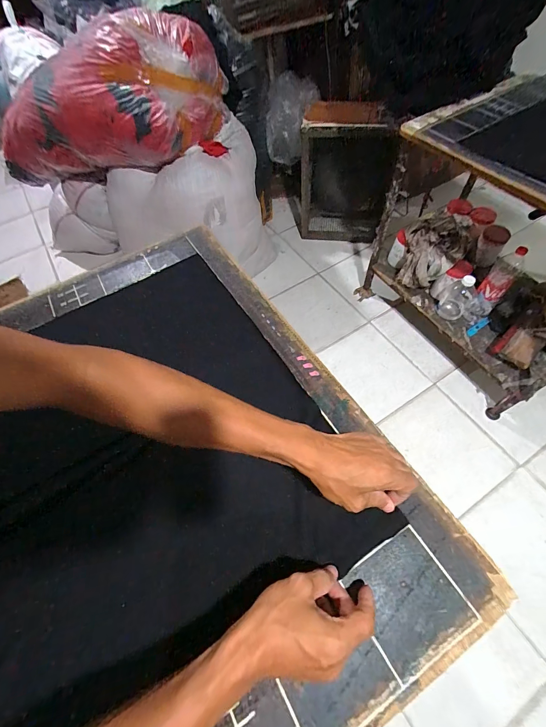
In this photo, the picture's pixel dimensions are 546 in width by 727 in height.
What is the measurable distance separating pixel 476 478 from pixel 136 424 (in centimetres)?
125.3

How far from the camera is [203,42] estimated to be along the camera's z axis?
1.030m

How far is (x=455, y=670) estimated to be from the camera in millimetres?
906

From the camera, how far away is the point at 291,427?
32.9 centimetres

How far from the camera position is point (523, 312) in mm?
1242

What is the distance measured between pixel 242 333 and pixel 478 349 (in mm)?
1020

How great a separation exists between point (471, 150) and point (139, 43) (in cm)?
112.2

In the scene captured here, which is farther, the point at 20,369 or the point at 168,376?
the point at 168,376

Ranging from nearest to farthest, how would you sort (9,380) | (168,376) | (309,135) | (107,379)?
1. (9,380)
2. (107,379)
3. (168,376)
4. (309,135)

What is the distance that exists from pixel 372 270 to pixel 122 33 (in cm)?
124.7

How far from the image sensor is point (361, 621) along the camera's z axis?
0.280 m

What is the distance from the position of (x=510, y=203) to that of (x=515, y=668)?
204.9 cm

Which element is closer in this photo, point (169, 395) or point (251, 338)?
point (169, 395)

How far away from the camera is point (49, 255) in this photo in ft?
6.795

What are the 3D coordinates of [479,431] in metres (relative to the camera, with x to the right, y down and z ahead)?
(0.805, 0.264, 1.236)

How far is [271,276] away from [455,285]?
882 millimetres

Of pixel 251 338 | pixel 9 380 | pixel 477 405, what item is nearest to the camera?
pixel 9 380

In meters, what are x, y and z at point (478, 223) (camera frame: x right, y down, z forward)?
(0.901, -0.616, 1.393)

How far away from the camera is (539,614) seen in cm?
93.3

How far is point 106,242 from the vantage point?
180.1cm

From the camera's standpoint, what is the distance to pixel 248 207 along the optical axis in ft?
4.560

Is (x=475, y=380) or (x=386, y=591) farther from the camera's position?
(x=475, y=380)

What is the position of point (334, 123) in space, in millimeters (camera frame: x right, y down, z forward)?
(270, -1049, 1384)
